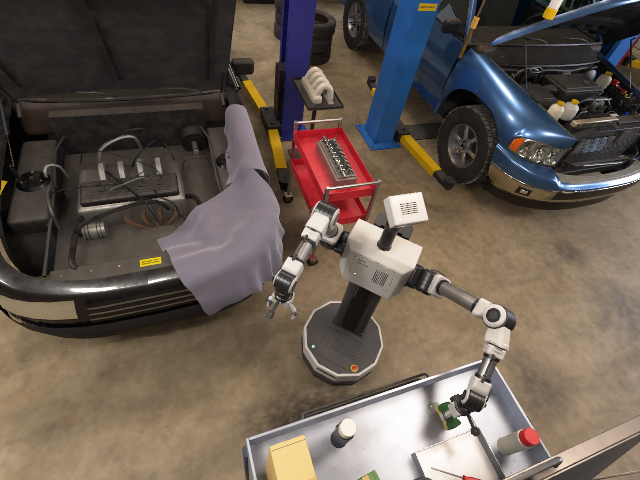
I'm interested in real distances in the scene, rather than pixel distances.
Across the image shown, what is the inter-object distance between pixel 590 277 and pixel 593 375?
42.06 inches

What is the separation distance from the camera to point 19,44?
6.739ft

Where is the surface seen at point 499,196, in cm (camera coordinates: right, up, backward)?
(179.5, 43.5, -372.4)

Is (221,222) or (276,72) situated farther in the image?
(276,72)

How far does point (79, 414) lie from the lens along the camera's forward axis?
2296 millimetres

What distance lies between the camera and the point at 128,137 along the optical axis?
2.755 m

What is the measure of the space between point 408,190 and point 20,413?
3.658 meters

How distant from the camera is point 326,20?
5420 millimetres

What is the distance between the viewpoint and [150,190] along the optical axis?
2480 millimetres

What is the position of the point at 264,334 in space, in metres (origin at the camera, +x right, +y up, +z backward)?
(-0.415, -0.707, -2.786)

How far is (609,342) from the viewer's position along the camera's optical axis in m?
3.174

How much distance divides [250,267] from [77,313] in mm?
992

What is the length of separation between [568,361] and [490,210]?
1657 mm

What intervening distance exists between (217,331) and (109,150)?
1681 mm

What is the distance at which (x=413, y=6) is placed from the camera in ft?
10.956

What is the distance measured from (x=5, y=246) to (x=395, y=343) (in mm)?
2769

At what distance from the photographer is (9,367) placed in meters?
2.405

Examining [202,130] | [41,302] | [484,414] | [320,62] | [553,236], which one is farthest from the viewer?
[320,62]

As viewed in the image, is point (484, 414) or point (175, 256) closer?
point (484, 414)

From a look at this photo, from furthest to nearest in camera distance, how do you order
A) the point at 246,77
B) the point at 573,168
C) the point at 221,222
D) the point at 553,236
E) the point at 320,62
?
1. the point at 320,62
2. the point at 246,77
3. the point at 553,236
4. the point at 573,168
5. the point at 221,222

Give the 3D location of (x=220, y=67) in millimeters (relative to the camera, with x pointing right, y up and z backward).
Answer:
(-702, 1217, -2626)

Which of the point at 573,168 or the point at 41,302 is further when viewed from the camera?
the point at 573,168

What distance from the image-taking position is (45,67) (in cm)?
229.5
